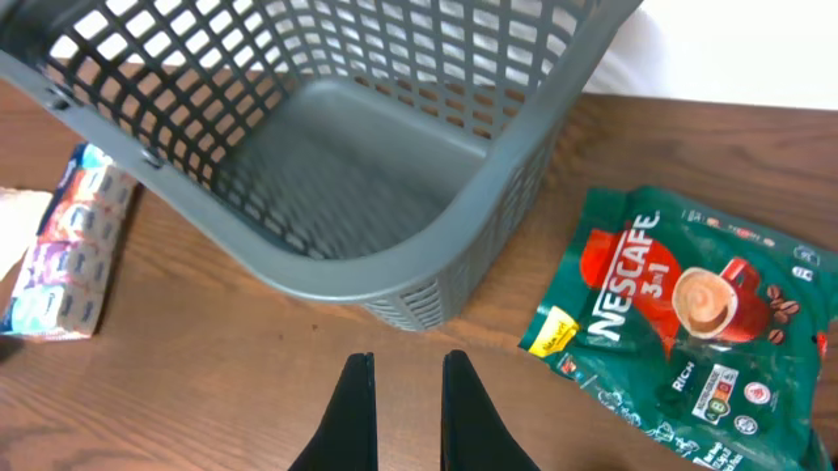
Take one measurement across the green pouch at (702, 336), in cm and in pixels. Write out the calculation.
Actual span ≈ 20.0 cm
Opposite edges: (661, 442), (747, 221)
Span in the image = √((747 - 661)² + (442 - 221)²) = 237 px
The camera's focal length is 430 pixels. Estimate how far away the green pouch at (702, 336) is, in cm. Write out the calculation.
Distance = focal length · actual span / span in the image = 430 · 20.0 / 237 = 36.3 cm
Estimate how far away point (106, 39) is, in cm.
39.0
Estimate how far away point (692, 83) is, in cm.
50.0
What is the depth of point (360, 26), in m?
0.466
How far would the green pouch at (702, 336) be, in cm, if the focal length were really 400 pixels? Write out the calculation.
Distance = focal length · actual span / span in the image = 400 · 20.0 / 237 = 33.8 cm
